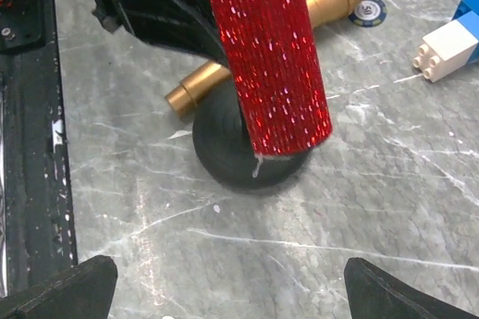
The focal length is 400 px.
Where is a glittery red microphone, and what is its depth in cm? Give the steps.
Location: (263, 22)
Opposite edges: (234, 79), (317, 61)
Size in pixels = sqrt((317 - 234)^2 + (79 - 61)^2) = 85 px
True size ≈ 3.6 cm
Distance from the camera = focal length * true size / size in pixels = 400 * 3.6 / 85 = 16.9 cm
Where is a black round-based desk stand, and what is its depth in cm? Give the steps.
Location: (222, 142)
Opposite edges: (198, 108), (282, 182)
Size in pixels = sqrt((282 - 198)^2 + (182 - 108)^2) = 112 px
True size ≈ 10.8 cm
Distance from the camera = focal length * true size / size in pixels = 400 * 10.8 / 112 = 38.6 cm
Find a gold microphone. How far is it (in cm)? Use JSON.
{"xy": [209, 78], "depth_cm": 38.2}
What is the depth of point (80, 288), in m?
0.12
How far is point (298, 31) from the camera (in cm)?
16.1
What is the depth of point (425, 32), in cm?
40.7
